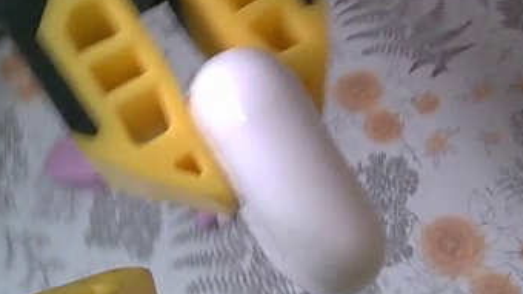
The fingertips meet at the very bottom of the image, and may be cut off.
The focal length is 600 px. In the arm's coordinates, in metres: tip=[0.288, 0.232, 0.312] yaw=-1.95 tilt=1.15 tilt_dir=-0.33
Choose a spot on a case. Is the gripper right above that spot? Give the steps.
Case: at (283, 165)
Spot straight below the gripper: below the image
Gap right in the image ≈ -0.014 m
Gap up in the image ≈ 0.029 m
Image right, in the arm's axes = (cos(yaw), sin(yaw)) = (cos(-1.95), sin(-1.95)) = (-0.370, -0.929)
Image up, in the arm's axes = (-sin(yaw), cos(yaw)) = (0.929, -0.370)
Move = gap right × image right + gap up × image up = -0.014 × (-0.370, -0.929) + 0.029 × (0.929, -0.370) = (0.032, 0.002) m
New position = tip + move = (0.288, 0.232) + (0.032, 0.002) = (0.320, 0.234) m
Distance to move = √(0.032² + 0.002²) = 0.032 m
Lined up (within 0.02 m)? 0.032 ≥ 0.02, so no
